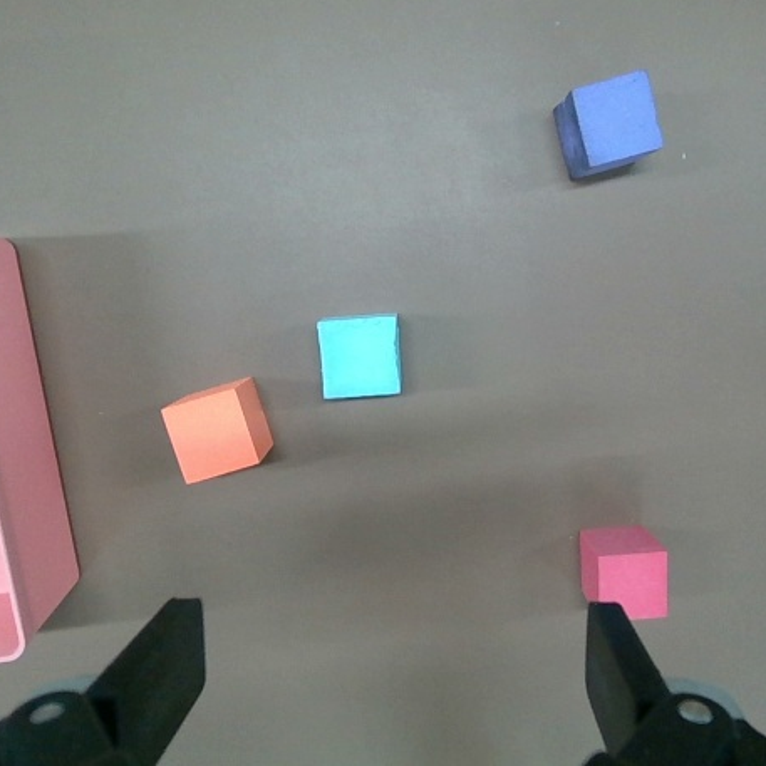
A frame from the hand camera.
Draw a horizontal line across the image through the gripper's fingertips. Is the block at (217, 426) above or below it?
above

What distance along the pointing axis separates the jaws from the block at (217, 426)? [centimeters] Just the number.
32.9

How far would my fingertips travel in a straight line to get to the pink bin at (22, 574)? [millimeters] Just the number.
438

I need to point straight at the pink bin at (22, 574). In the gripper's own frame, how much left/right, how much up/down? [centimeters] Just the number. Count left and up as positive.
+29.7, -11.4

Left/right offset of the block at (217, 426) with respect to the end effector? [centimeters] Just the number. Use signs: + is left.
+15.9

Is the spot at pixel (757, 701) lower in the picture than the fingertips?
yes

